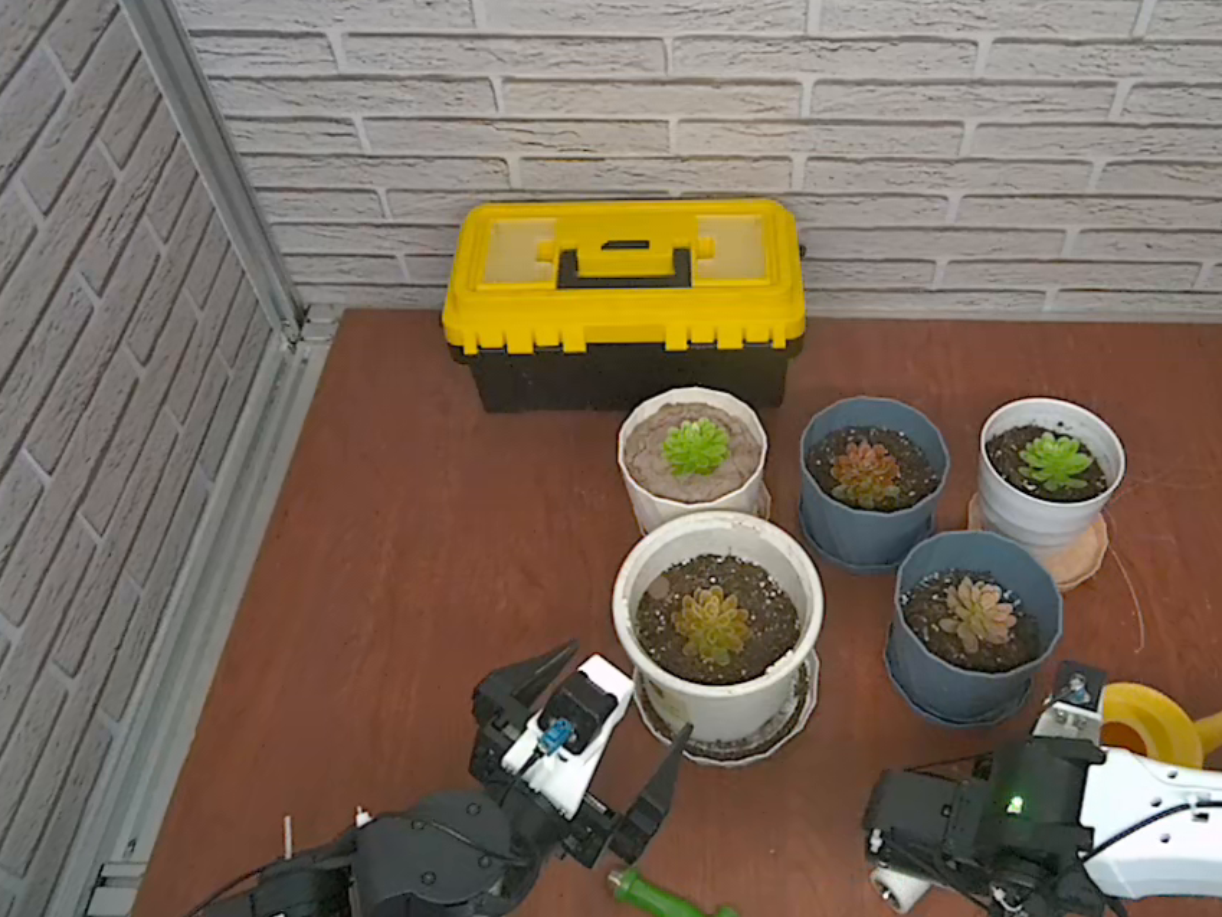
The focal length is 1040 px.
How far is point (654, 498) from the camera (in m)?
0.921
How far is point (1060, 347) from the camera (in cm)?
121.6
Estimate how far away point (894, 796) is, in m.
0.642
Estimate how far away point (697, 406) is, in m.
1.008
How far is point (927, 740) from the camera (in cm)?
91.1
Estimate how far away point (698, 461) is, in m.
0.947
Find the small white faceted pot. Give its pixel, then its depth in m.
(681, 451), 0.949 m
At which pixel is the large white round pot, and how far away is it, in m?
(718, 612), 0.855 m
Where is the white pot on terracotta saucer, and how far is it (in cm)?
(1049, 467), 97.1 cm
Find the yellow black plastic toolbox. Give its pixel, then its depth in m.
(590, 318), 1.018 m
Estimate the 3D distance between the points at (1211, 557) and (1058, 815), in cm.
56.5
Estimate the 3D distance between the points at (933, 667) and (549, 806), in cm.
34.6
